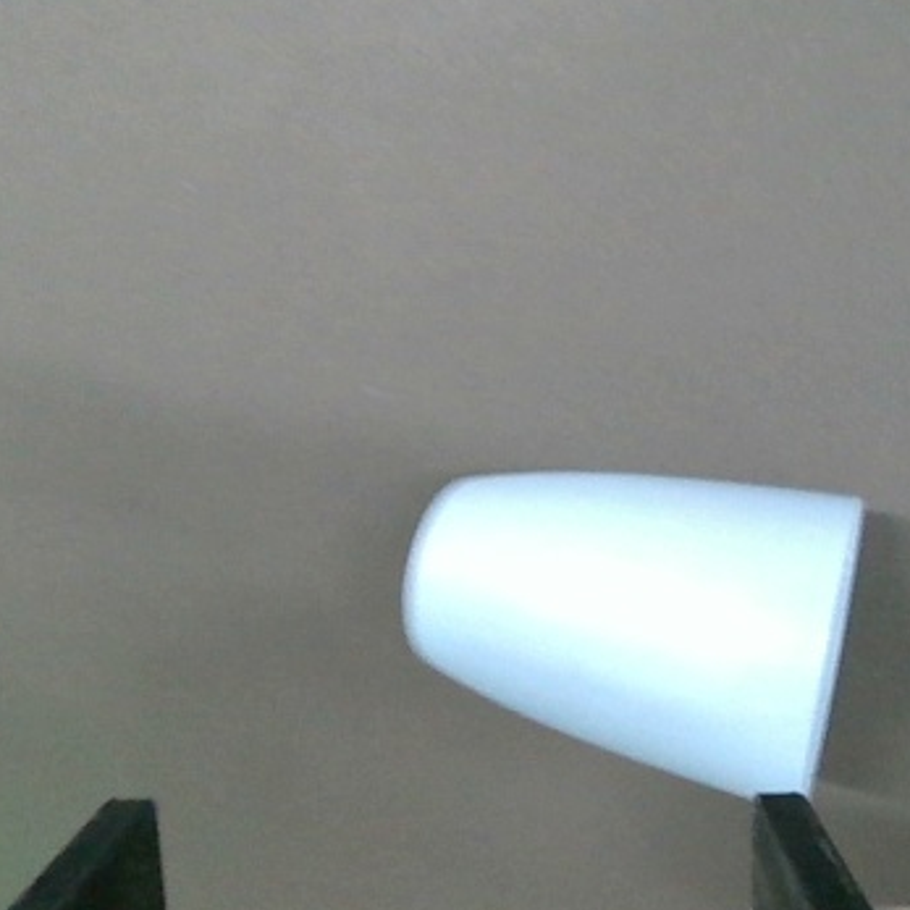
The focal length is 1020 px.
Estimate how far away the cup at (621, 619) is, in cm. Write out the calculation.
Actual size ≈ 10.8 cm
Opposite edges: (402, 585), (840, 653)
Size in the image = √((840 − 402)² + (653 − 585)²) = 443 px
Distance = focal length × actual size / size in the image = 1020 × 10.8 / 443 = 24.9 cm
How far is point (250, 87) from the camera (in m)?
0.31
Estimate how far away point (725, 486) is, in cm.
28.4
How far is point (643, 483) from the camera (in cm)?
28.2
